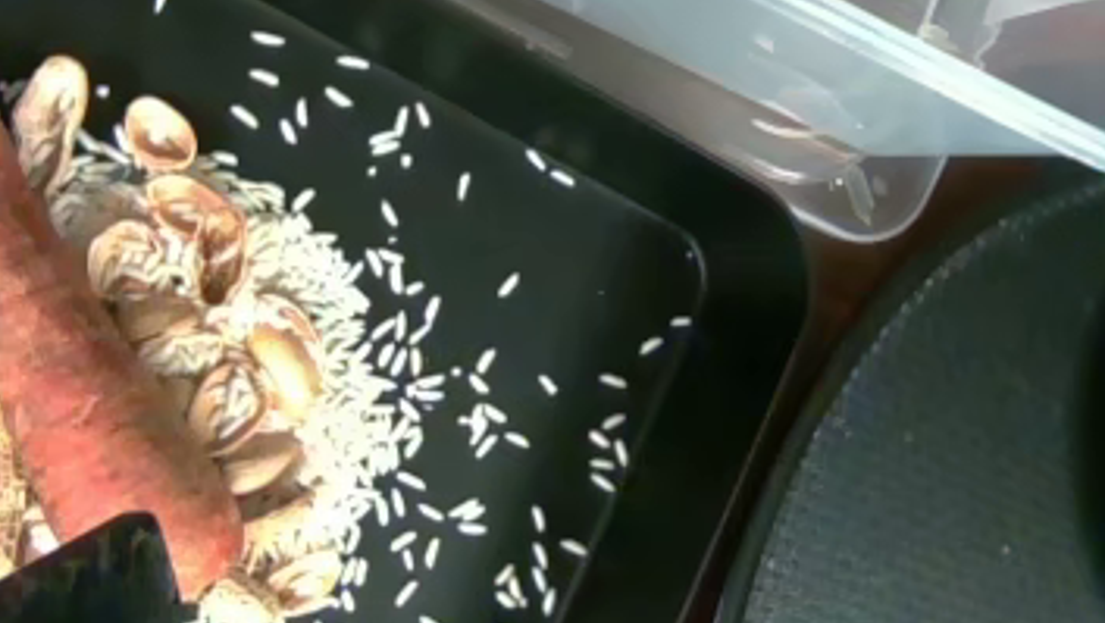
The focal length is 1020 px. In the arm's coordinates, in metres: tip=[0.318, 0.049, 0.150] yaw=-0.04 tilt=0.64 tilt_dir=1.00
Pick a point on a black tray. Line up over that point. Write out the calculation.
Black tray: at (611, 236)
Going straight down, the gripper lands at: (435, 399)
Offset right in the image ≈ 0.043 m
Offset up in the image ≈ 0.041 m
Image right, in the arm's axes = (cos(yaw), sin(yaw)) = (cos(-0.04), sin(-0.04)) = (0.999, -0.040)
Image up, in the arm's axes = (-sin(yaw), cos(yaw)) = (0.040, 0.999)
Move = offset right * image right + offset up * image up = 0.043 * (0.999, -0.040) + 0.041 * (0.040, 0.999) = (0.045, 0.039) m
Target = tip + move = (0.318, 0.049) + (0.045, 0.039) = (0.363, 0.088) m
Length of the move = sqrt(0.045^2 + 0.039^2) = 0.060 m
Lined up before the move (within 0.02 m)? 0.060 >= 0.02, so no
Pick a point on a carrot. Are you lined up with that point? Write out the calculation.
Carrot: at (48, 317)
Going straight down, the gripper lands at: (435, 399)
Offset right in the image ≈ -0.078 m
Offset up in the image ≈ 0.020 m
Image right, in the arm's axes = (cos(yaw), sin(yaw)) = (cos(-0.04), sin(-0.04)) = (0.999, -0.040)
Image up, in the arm's axes = (-sin(yaw), cos(yaw)) = (0.040, 0.999)
Move = offset right * image right + offset up * image up = -0.078 * (0.999, -0.040) + 0.020 * (0.040, 0.999) = (-0.077, 0.023) m
Target = tip + move = (0.318, 0.049) + (-0.077, 0.023) = (0.241, 0.072) m
Length of the move = sqrt((-0.077)^2 + 0.023^2) = 0.080 m
Lined up (within 0.02 m)? 0.080 >= 0.02, so no
